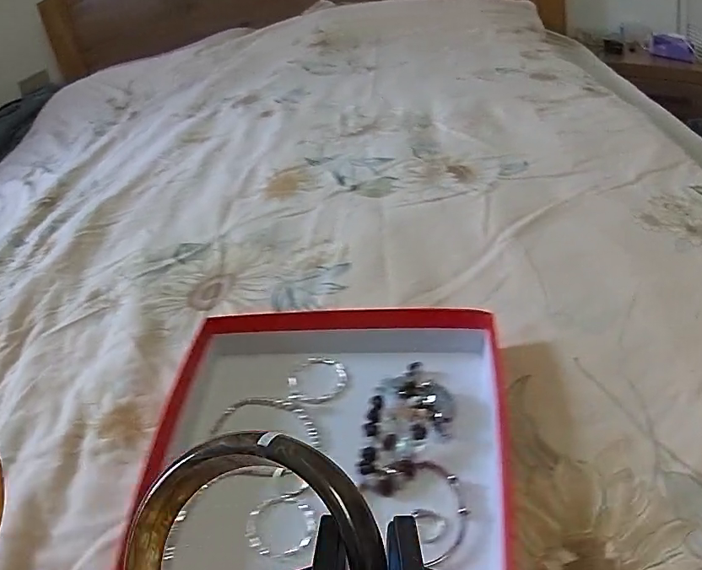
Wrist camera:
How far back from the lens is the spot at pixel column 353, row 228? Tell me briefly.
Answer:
I'd estimate 20.1 in.
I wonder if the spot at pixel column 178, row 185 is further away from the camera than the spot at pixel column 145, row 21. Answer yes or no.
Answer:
No
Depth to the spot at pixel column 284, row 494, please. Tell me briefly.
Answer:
Somewhere near 11.5 in.
